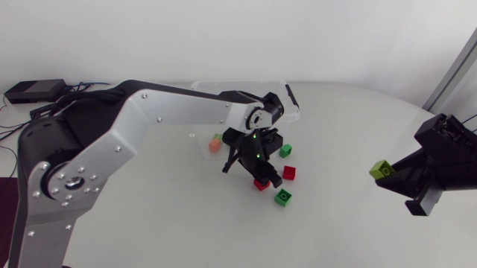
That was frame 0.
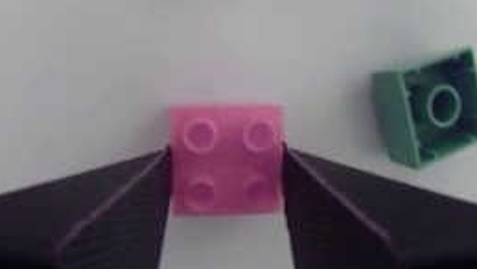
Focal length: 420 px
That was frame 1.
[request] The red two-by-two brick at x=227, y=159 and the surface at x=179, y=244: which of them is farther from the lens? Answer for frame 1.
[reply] The surface at x=179, y=244.
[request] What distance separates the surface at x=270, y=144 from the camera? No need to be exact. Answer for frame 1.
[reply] 0.11 meters.
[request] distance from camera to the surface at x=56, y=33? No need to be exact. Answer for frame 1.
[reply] 0.12 meters.
